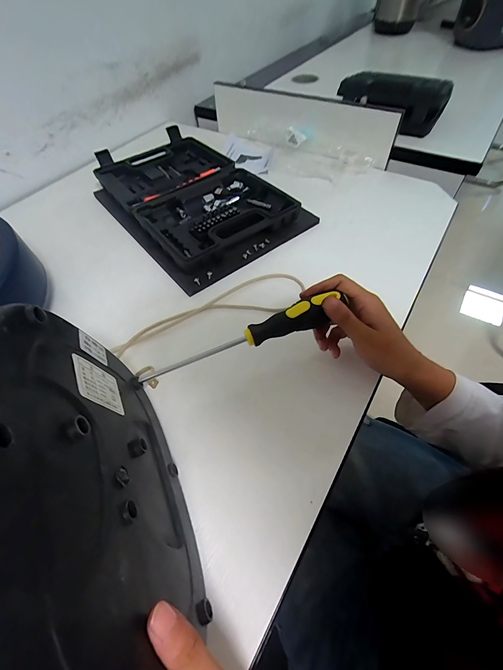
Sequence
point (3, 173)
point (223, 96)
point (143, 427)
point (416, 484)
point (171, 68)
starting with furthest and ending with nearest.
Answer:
point (171, 68) > point (223, 96) > point (3, 173) > point (416, 484) > point (143, 427)

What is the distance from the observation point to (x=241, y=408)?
0.327m

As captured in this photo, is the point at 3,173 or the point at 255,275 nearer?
the point at 255,275

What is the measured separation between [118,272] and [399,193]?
526mm

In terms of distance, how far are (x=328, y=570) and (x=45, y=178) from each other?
81.1 centimetres

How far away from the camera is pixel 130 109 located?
26.74 inches

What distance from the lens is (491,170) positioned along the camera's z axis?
200.0cm

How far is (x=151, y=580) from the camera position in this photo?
0.170 metres

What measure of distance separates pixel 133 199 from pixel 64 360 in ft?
1.303

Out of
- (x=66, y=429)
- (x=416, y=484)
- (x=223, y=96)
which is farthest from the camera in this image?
(x=223, y=96)

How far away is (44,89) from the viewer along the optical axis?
0.528m

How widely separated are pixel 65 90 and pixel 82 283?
0.410 metres

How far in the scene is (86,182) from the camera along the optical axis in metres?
0.601

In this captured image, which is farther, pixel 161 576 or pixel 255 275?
pixel 255 275

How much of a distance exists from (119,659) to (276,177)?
650 mm

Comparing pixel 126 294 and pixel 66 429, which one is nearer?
pixel 66 429

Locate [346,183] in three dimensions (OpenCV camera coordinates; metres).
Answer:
(0.179, -0.285, 0.568)

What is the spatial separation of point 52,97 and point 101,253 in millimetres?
333

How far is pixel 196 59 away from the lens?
770mm

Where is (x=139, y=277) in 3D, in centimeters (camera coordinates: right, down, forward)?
(-16.2, -8.3, 43.8)

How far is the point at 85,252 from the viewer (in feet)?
1.565

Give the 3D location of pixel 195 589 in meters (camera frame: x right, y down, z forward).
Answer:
(-0.038, 0.171, 0.204)

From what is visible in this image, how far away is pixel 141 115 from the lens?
2.370 ft
